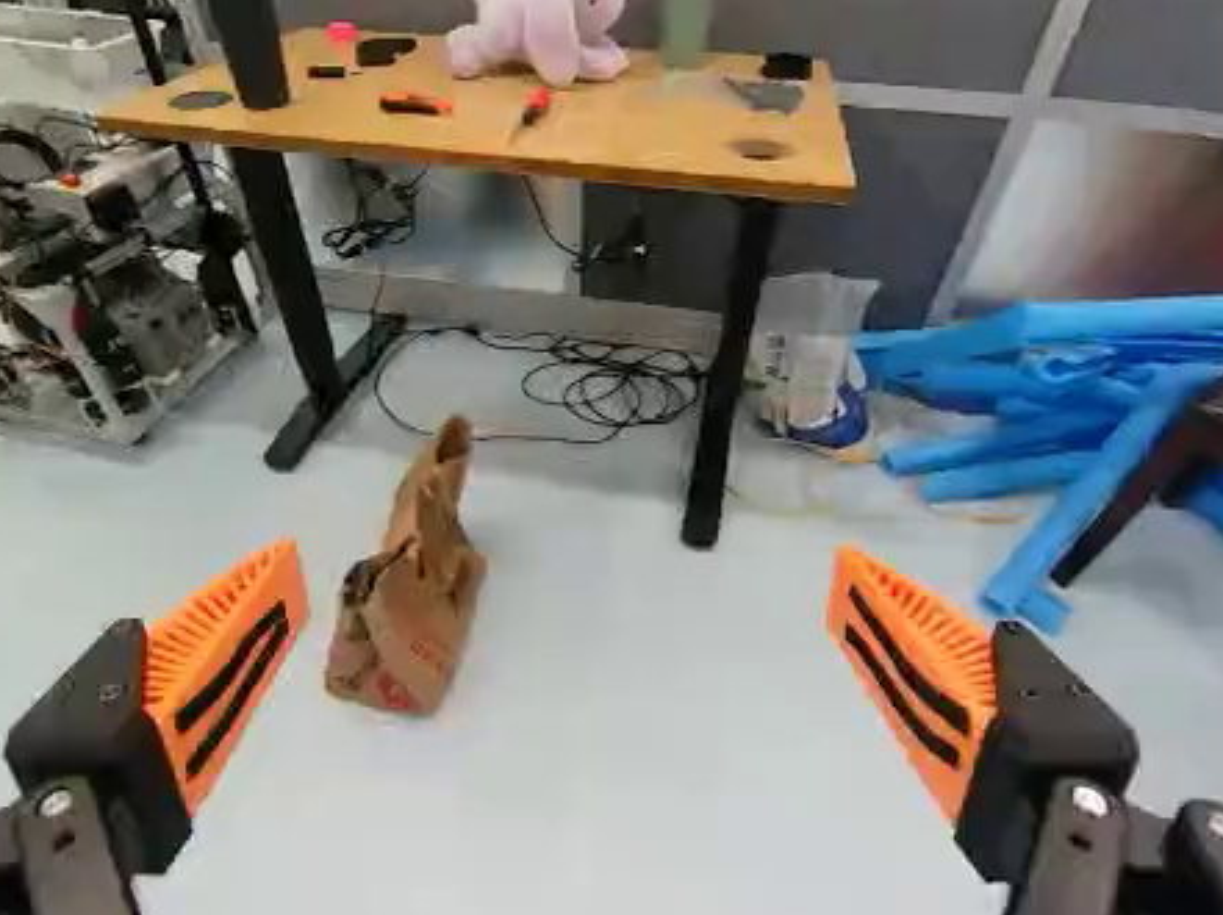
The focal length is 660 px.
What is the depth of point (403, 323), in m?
1.813
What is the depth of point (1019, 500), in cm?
134.4
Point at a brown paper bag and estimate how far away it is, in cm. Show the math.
Location: (414, 591)
Edges: (378, 705), (459, 419)
Apparent span = √((459 - 378)² + (705 - 419)²) = 297 px
True span ≈ 44.7 cm
Distance = focal length · true span / apparent span = 660 · 44.7 / 297 = 99.3 cm
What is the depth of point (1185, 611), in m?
1.149
